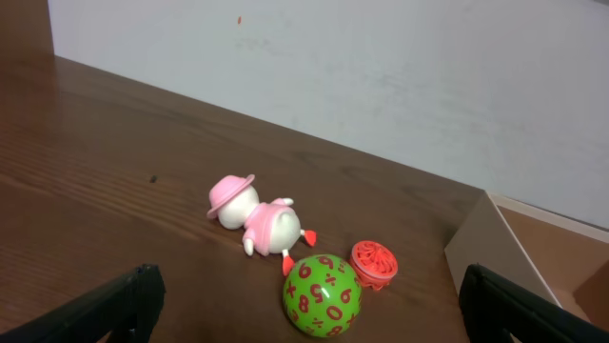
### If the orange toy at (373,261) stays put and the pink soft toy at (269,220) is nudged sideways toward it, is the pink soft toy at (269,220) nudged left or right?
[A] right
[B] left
[A]

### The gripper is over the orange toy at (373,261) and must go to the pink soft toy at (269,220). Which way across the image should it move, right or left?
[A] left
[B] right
[A]

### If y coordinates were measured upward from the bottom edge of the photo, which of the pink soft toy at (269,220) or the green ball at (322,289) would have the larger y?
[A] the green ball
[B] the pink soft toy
[B]

